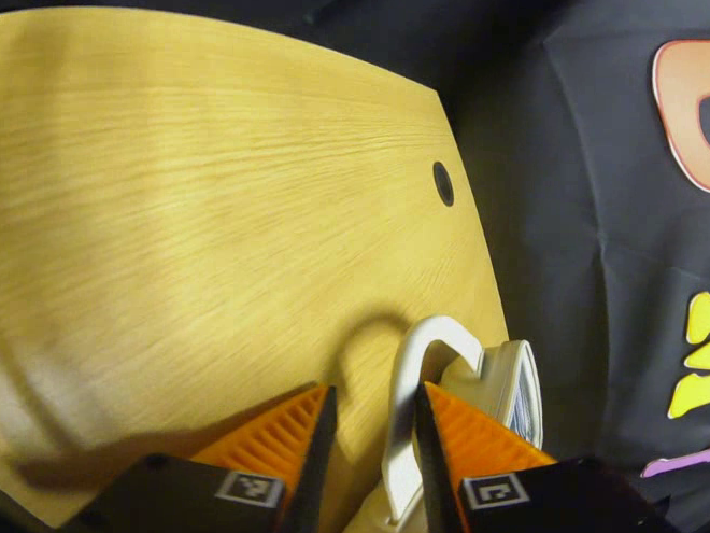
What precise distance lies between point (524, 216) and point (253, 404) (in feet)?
1.52

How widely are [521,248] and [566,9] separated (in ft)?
1.39

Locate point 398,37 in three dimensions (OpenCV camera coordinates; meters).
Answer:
(0.057, -0.393, 0.411)

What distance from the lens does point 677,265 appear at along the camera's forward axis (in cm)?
35.6

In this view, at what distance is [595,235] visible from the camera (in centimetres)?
41.2

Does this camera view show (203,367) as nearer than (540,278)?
Yes

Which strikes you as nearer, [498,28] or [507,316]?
[498,28]

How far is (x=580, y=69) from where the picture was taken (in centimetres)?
31.8

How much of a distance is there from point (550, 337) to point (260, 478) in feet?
1.90

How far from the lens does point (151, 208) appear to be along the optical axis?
0.321 feet

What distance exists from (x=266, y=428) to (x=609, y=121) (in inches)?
20.62

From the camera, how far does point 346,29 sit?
16.68 inches

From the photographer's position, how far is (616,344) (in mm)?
455

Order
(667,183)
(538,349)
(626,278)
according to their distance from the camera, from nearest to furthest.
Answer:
(667,183) < (626,278) < (538,349)

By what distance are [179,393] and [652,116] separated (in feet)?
1.89

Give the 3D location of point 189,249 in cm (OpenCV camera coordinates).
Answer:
(-5.7, -0.6, 11.0)

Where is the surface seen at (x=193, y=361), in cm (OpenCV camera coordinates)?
(-5.5, 3.6, 10.3)

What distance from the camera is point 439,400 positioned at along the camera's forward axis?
0.406ft

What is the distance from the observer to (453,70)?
41.5 centimetres

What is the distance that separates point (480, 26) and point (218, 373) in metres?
0.55

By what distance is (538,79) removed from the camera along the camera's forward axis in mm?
355

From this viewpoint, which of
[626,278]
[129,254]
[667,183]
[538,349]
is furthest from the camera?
[538,349]
